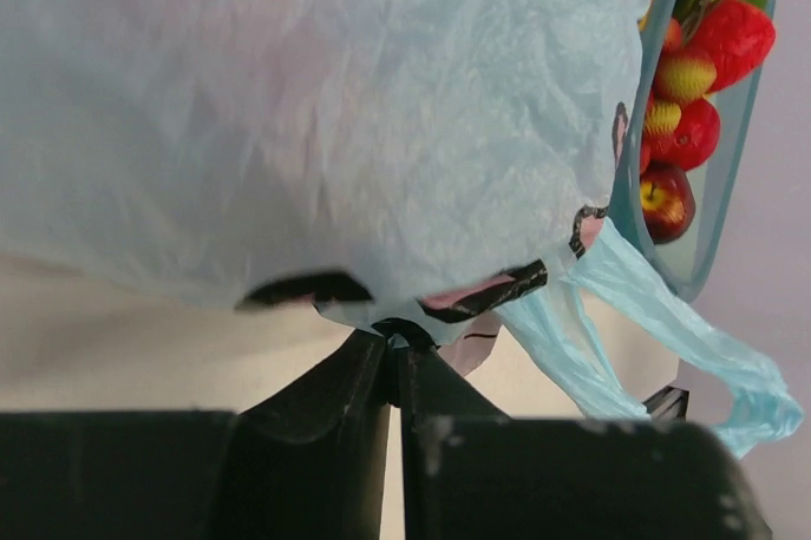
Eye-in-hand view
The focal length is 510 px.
Is the gripper to the left or right of the red apple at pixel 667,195 in the image?
Left
Would the orange-yellow fruit at pixel 685,71 need to move right or left in this photo to end up aligned with the gripper?
Left
Using the red apple as the anchor, which vertical direction in the image is the orange-yellow fruit at pixel 685,71? Answer up or down.
Up
